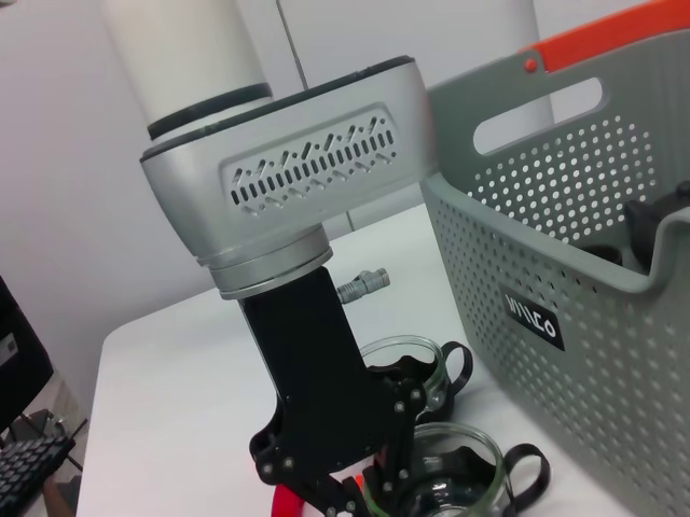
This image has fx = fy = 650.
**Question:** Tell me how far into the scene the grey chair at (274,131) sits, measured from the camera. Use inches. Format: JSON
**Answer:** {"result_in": null}

**Question:** Camera-to-spot at (25,489) range (inches)? Format: JSON
**Answer:** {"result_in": 34.1}

